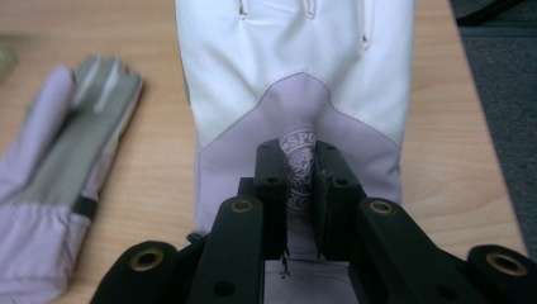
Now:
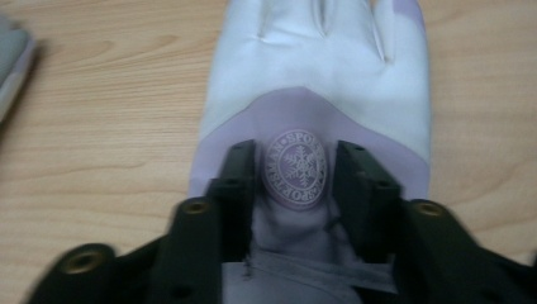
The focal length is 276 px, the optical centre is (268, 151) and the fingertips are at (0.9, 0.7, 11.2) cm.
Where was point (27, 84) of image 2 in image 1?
[136, 109]
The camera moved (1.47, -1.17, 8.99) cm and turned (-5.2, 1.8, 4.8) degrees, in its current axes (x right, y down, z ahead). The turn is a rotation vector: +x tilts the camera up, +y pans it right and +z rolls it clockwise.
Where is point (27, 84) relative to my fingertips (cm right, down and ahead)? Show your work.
In image 1: (136, 109)
Lens distortion: small
Corrected for the turn = (136, 109) rotated by (5.2, -1.8, -4.8) degrees = (119, 94)
Shift in x = 119 - 27 = 92 px
Pixels from centre = 119 - 268 = -149 px
Depth = (focal length × move right - pixels from centre × move ahead) / shift = (276 × 1.47 - (-149) × 8.99) / 92 = (405.72 - (-1339.51)) / 92 = 1745.23 / 92 = 19.0 cm
Right of the camera = (x - centre x) × depth / focal length = (27 - 268) × 19.0 / 276 = -16.6 cm
Down from the camera = (y - centre y) × depth / focal length = (84 - 151) × 19.0 / 276 = -4.6 cm
From the fingertips = (right, down, depth) - fingertips = (-16.6, -4.6, 19.0) - (0.9, 0.7, 11.2) = (-17.5, -5.3, 7.8) cm
Is that point where the fingertips would close? no
